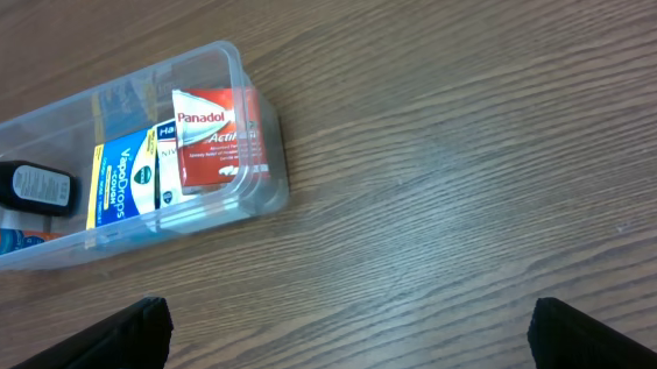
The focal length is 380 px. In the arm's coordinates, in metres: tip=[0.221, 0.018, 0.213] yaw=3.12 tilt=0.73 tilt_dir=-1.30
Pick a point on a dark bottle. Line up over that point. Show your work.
Dark bottle: pixel (36, 189)
Spot straight below the gripper: (416, 293)
Offset right in the image ~ -0.381 m
Offset up in the image ~ 0.100 m
Image right, in the arm's axes = (cos(yaw), sin(yaw)) = (cos(3.12), sin(3.12)) = (-1.000, 0.022)
Image up, in the arm's axes = (-sin(yaw), cos(yaw)) = (-0.022, -1.000)
Move = offset right * image right + offset up * image up = -0.381 * (-1.000, 0.022) + 0.100 * (-0.022, -1.000) = (0.379, -0.108) m
New position = tip + move = (0.221, 0.018) + (0.379, -0.108) = (0.600, -0.090) m
Length of the move = sqrt(0.379**2 + (-0.108)**2) = 0.394 m
Lined up already (within 0.02 m)? 0.394 >= 0.02, so no
